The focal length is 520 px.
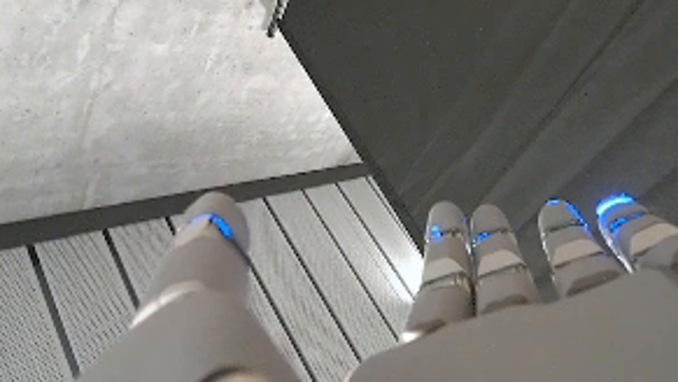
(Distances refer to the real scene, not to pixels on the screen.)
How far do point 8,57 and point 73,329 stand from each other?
64.5 cm

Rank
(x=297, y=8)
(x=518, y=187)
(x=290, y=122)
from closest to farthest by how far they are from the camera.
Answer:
1. (x=518, y=187)
2. (x=297, y=8)
3. (x=290, y=122)

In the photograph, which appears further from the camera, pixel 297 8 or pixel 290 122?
pixel 290 122

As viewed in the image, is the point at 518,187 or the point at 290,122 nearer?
the point at 518,187

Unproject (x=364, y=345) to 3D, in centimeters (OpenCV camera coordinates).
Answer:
(9.1, 48.1, 176.8)

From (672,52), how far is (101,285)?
1.450 meters

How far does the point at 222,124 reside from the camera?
5.507ft

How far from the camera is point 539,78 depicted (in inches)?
32.51

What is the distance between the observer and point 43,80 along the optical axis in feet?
4.041

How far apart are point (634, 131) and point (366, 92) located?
58.3cm

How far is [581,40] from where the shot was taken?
2.505 feet

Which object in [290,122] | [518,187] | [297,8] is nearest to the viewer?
[518,187]

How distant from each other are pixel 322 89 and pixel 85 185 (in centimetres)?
77.6

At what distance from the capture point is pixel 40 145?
1360mm

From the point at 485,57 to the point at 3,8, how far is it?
96.0 cm

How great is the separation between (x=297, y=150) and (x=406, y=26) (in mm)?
1052

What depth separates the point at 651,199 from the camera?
0.721m

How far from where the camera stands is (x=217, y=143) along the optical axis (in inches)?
68.34

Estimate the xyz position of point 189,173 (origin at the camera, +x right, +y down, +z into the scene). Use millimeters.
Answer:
(-501, -57, 1778)

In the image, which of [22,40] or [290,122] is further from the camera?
[290,122]

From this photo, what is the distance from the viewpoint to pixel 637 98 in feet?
2.349

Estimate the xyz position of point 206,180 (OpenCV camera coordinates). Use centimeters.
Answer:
(-46.5, -3.7, 185.5)

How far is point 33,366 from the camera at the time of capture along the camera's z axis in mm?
1291
